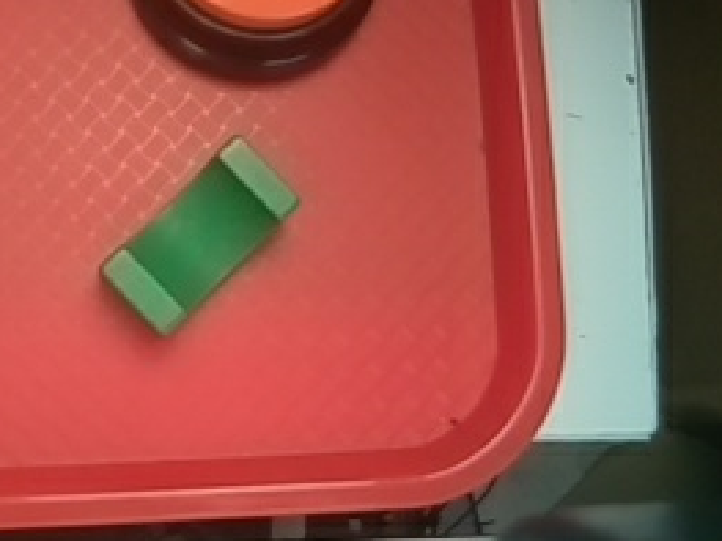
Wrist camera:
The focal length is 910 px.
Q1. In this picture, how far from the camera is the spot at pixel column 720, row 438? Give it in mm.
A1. 360

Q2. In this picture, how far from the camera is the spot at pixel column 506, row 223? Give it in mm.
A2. 332

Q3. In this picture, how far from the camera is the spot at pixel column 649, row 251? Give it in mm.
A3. 361

